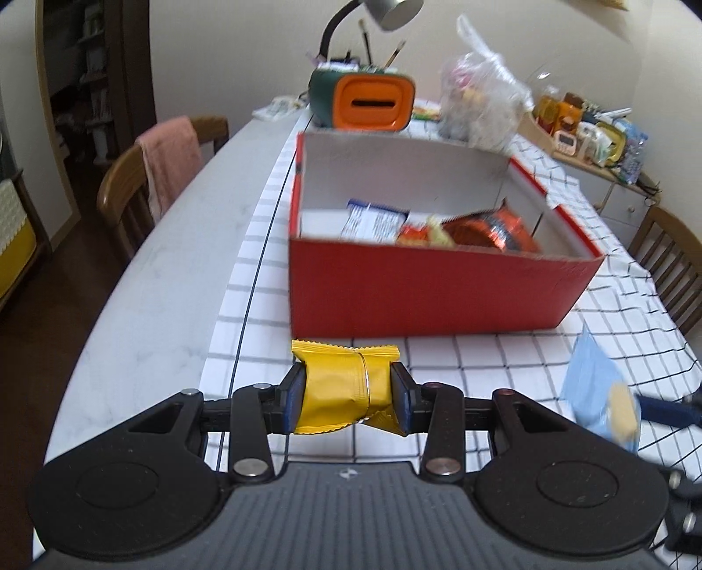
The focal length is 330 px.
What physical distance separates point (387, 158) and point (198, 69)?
0.922 metres

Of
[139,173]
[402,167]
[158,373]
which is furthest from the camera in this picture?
[139,173]

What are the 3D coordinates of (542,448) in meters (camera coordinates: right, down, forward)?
(0.046, 0.037, 0.061)

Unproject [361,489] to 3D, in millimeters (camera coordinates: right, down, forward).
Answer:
(3, 37, 54)

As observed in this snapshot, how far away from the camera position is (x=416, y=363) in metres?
0.268

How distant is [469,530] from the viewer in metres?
0.042

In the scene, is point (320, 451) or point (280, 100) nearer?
point (320, 451)

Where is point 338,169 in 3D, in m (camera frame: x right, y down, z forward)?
(-0.010, -0.146, 0.375)

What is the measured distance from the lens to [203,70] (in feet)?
2.739

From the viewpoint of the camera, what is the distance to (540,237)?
32.5 cm

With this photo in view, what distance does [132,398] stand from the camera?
0.214 meters

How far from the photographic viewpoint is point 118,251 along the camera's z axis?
0.465 meters

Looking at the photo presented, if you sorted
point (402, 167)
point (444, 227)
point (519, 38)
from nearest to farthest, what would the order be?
1. point (444, 227)
2. point (402, 167)
3. point (519, 38)

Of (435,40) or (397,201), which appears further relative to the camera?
(435,40)

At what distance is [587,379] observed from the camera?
25.7 cm

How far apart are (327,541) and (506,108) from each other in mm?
765

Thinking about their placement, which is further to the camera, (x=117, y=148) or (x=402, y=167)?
(x=117, y=148)

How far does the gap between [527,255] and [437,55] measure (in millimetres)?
963

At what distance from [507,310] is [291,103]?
2.621ft

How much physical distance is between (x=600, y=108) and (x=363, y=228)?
126.8cm

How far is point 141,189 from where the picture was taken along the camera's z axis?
54.1cm

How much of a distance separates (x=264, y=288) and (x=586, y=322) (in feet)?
1.214

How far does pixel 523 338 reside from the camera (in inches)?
11.63
